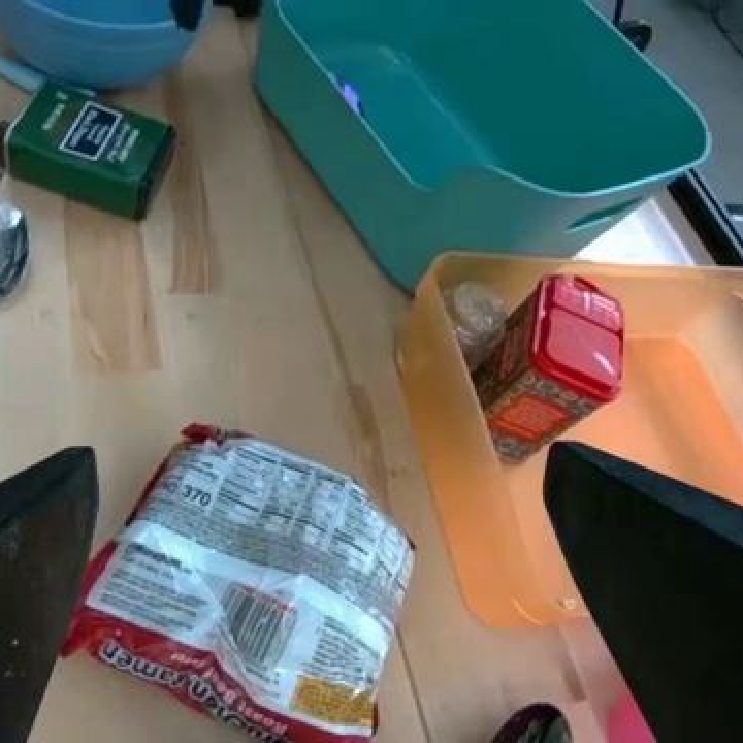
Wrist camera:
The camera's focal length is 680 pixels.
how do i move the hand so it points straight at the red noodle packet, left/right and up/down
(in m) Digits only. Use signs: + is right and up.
-0.023, -0.116
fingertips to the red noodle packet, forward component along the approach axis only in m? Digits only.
0.124
